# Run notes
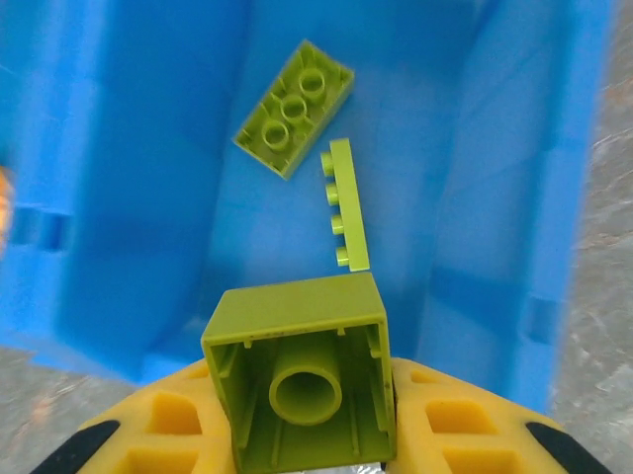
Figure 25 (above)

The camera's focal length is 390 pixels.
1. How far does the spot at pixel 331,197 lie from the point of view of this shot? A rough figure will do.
Around 19 centimeters.
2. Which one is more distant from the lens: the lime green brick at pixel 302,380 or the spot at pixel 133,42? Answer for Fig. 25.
The spot at pixel 133,42.
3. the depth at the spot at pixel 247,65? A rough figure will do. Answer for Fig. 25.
Around 22 centimeters.
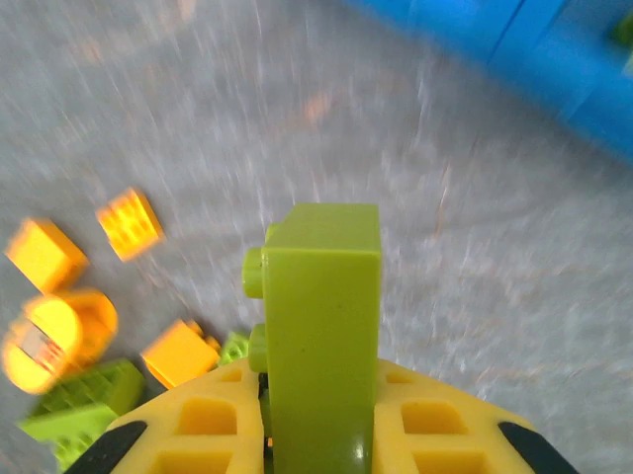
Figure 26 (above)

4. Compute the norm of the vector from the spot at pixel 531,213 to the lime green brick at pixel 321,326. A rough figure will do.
Around 18 centimeters.
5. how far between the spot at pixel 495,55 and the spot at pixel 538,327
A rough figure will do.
Around 14 centimeters.
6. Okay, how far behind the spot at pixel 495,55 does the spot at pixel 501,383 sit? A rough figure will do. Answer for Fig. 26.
Around 4 centimeters.
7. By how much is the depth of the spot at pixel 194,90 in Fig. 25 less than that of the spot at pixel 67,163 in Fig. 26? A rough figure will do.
9 centimeters.
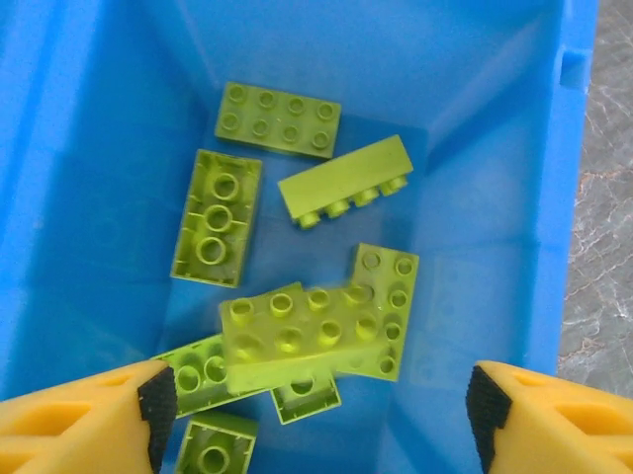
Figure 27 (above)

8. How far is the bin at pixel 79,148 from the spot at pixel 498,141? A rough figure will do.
Around 14 centimeters.
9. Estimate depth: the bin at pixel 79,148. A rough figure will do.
Around 11 centimeters.
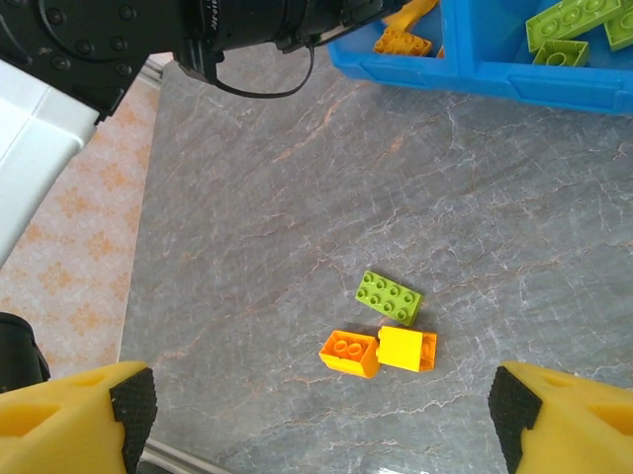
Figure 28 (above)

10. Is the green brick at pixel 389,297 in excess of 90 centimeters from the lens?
No.
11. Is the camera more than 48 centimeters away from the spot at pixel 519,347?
No.
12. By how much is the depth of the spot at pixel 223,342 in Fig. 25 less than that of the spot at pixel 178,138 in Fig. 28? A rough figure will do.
64 centimeters.
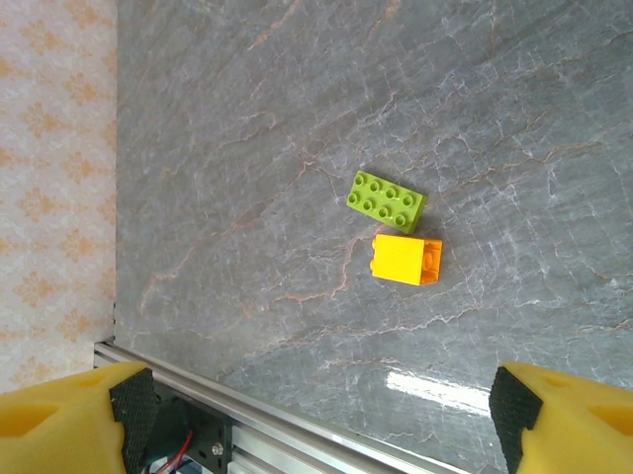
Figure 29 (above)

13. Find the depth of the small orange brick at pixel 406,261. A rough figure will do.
Around 27 centimeters.
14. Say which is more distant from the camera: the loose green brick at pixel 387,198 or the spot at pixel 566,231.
The loose green brick at pixel 387,198.
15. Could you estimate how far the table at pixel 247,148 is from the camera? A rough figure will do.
Around 43 centimeters.
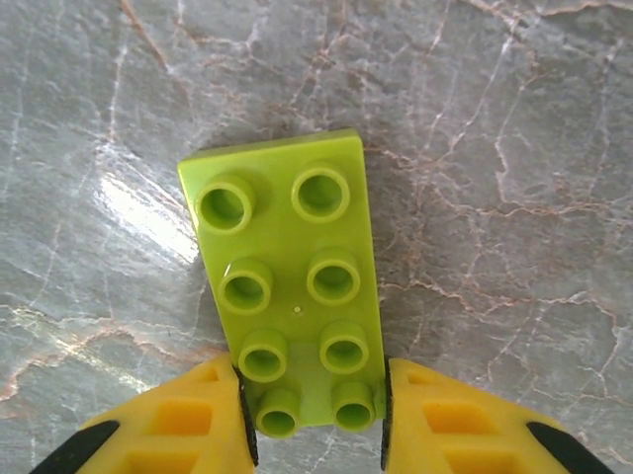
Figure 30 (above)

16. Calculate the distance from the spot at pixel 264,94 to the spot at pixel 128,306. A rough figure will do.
Around 6 centimeters.
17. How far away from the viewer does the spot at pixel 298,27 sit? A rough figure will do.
Around 7 centimeters.
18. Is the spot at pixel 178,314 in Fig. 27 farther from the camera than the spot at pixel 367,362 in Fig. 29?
No.
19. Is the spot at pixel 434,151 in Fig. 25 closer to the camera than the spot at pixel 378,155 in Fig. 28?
Yes.
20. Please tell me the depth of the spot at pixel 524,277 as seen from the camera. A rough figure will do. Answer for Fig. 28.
Around 31 centimeters.
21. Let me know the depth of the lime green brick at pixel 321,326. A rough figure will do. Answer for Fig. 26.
Around 7 centimeters.
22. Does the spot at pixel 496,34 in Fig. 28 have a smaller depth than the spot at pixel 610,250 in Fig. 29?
No.
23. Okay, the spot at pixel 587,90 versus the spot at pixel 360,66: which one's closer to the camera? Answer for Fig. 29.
The spot at pixel 587,90.
